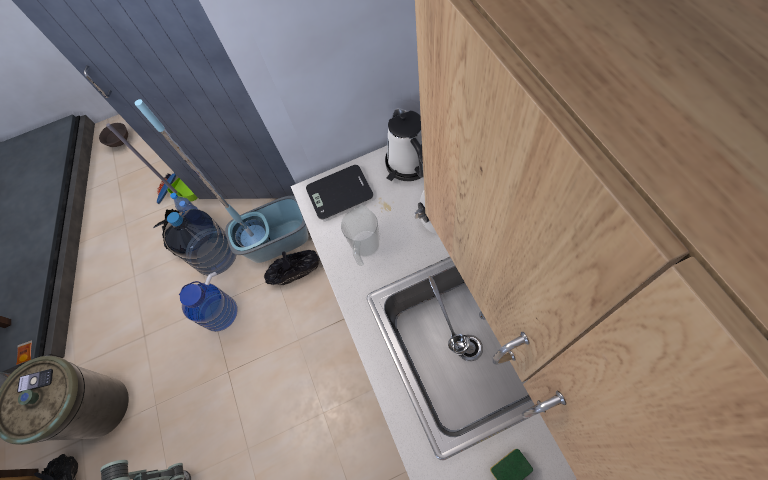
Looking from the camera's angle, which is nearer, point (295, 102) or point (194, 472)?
point (295, 102)

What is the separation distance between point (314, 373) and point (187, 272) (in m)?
1.015

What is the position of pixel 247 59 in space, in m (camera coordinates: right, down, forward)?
(-0.366, -0.484, 1.158)

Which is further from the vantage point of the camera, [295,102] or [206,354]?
[206,354]

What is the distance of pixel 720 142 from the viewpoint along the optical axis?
319 millimetres

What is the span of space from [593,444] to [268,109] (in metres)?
1.189

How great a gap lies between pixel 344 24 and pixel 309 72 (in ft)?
0.560

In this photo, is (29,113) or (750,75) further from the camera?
(29,113)

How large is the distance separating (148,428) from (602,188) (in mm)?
2538

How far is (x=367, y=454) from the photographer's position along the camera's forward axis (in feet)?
6.709

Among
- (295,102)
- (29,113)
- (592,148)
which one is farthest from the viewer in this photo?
(29,113)

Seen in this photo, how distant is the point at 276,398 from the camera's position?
7.232ft

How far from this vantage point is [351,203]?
5.161 feet

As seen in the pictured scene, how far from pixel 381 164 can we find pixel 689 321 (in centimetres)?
142.5

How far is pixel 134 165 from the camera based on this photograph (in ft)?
9.846

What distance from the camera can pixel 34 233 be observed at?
266.2 cm

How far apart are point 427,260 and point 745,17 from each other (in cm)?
113.4

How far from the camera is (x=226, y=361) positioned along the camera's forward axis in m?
2.318

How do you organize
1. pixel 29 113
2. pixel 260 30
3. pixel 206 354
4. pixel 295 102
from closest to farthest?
pixel 260 30 < pixel 295 102 < pixel 206 354 < pixel 29 113

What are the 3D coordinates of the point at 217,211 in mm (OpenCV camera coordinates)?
(-1061, -182, 2753)

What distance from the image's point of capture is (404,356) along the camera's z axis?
1.328 metres

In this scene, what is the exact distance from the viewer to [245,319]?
2.411m

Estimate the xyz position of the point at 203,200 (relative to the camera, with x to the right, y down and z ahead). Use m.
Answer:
(-1.172, -0.256, 2.804)
